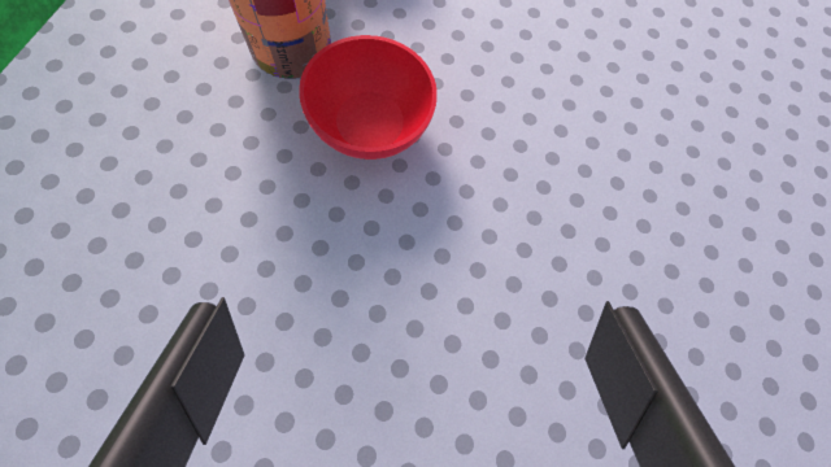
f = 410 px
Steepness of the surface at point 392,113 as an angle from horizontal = 1 deg
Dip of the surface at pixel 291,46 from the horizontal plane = 90 deg
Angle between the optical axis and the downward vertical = 18 deg
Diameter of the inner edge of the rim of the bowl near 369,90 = 3.5 inches
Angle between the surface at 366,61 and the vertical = 26 deg
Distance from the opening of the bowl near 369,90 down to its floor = 1.5 inches
